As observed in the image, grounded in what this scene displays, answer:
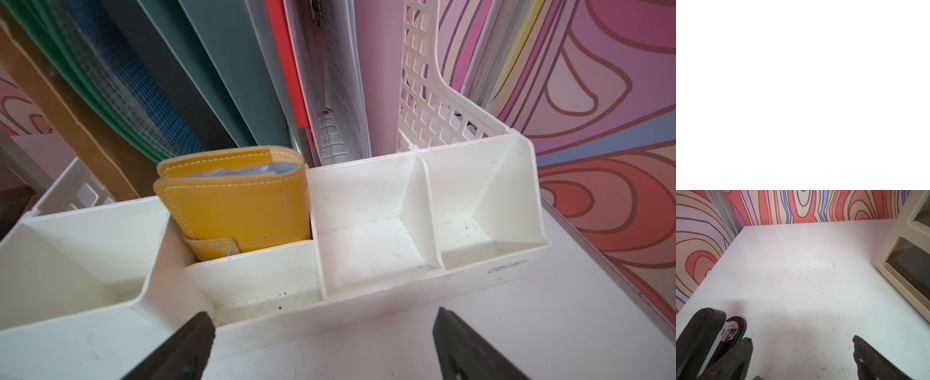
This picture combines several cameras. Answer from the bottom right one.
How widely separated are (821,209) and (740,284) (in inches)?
13.45

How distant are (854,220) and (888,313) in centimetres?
31.3

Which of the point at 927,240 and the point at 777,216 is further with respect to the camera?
the point at 777,216

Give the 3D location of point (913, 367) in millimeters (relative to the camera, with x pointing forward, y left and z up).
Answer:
(138, -139, -97)

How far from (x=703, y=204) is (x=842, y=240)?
40.8 centimetres

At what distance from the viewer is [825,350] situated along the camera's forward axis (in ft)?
0.506

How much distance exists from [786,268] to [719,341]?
0.173 metres

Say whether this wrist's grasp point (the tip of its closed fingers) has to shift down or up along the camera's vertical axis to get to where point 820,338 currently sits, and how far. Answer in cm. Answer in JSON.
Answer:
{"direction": "down", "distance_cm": 2.7}

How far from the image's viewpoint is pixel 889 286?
205mm

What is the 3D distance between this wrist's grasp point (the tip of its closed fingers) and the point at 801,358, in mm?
72

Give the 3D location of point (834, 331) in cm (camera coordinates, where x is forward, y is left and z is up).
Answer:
(16.8, -4.8, -6.7)

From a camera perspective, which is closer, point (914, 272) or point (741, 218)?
point (914, 272)

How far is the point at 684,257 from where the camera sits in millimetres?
244

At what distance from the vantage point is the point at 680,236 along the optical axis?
238 millimetres

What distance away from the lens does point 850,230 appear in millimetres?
330

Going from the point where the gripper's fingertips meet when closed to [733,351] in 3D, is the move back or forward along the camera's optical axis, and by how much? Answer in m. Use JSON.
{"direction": "back", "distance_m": 0.019}

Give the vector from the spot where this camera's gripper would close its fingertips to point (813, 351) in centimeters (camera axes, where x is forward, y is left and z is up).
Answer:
(5.8, -1.6, -4.1)

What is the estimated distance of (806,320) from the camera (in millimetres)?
180

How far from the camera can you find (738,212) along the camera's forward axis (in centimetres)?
38.0

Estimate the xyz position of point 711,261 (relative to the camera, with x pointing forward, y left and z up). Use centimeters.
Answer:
(31.4, 27.5, 6.5)

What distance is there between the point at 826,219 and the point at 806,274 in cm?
26.2

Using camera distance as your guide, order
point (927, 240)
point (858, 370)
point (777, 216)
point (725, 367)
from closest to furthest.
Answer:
point (725, 367) → point (858, 370) → point (927, 240) → point (777, 216)

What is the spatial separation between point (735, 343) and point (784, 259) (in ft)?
0.632

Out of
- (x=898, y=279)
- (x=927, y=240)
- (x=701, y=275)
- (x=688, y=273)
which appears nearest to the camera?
(x=927, y=240)

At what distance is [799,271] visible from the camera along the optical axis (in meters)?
0.247

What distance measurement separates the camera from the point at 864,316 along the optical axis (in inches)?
6.96
